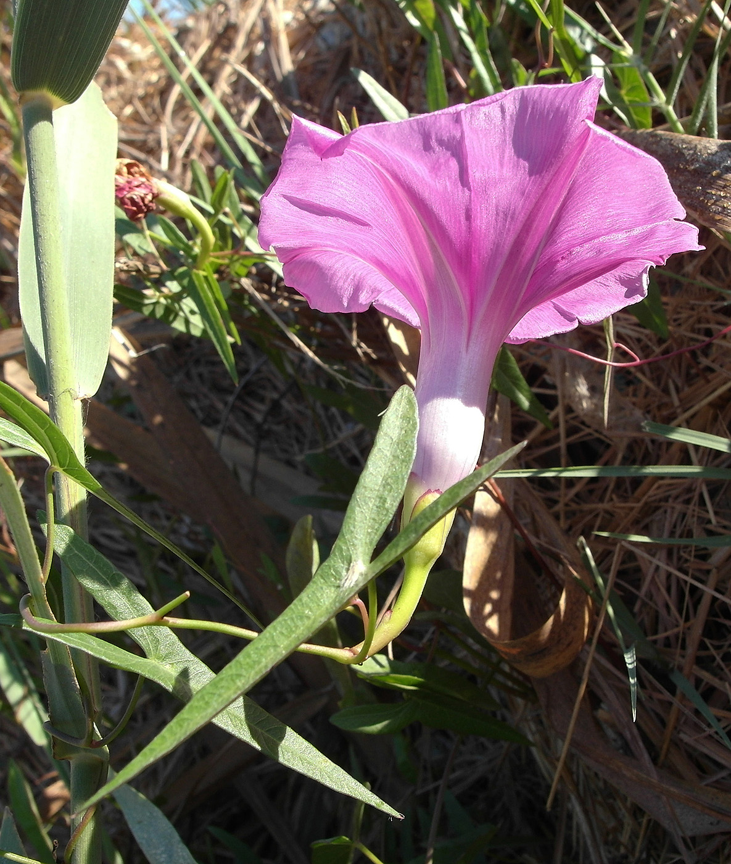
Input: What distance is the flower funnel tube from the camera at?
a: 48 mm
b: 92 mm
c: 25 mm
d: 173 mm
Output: d: 173 mm
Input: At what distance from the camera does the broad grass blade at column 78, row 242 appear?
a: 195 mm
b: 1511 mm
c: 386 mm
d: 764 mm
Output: a: 195 mm
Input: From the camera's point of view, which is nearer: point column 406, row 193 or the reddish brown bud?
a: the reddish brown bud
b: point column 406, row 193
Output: b: point column 406, row 193
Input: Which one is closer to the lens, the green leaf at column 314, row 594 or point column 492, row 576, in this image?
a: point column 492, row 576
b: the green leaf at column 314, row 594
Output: b: the green leaf at column 314, row 594
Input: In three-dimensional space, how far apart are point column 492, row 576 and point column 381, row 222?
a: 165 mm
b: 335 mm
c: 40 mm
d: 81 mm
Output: d: 81 mm
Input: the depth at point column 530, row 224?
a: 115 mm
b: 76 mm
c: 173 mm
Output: c: 173 mm
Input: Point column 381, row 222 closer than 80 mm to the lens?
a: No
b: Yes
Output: a: No
